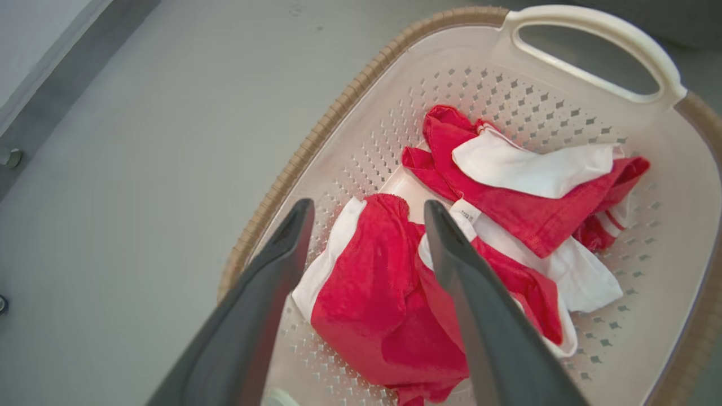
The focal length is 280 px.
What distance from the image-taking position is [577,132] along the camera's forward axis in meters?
0.215

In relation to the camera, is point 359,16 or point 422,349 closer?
point 422,349

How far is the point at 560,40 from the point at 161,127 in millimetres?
547

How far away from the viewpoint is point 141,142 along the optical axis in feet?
1.297

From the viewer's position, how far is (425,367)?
212 millimetres

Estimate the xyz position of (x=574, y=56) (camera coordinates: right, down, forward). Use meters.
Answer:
(0.258, -0.167, 0.323)

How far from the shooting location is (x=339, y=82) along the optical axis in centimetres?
36.5

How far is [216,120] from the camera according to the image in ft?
1.256

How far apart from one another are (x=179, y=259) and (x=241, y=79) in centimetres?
25.8

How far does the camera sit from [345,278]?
0.761 feet

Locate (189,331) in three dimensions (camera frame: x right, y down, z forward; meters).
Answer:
(-0.206, 0.165, 0.325)

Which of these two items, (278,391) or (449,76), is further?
(449,76)

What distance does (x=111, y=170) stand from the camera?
39.4 centimetres

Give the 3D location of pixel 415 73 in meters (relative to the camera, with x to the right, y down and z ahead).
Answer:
(0.044, -0.097, 0.221)

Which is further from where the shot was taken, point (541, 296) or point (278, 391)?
point (541, 296)

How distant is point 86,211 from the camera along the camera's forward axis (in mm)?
385

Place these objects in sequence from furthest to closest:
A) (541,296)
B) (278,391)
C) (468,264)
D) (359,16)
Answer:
1. (359,16)
2. (541,296)
3. (278,391)
4. (468,264)

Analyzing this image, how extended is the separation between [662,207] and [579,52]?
241mm

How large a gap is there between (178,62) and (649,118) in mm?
553

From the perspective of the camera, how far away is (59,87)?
42.8 centimetres

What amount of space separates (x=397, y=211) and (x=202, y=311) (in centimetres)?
26.7

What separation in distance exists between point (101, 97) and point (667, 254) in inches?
27.44

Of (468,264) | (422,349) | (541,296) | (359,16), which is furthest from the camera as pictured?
(359,16)
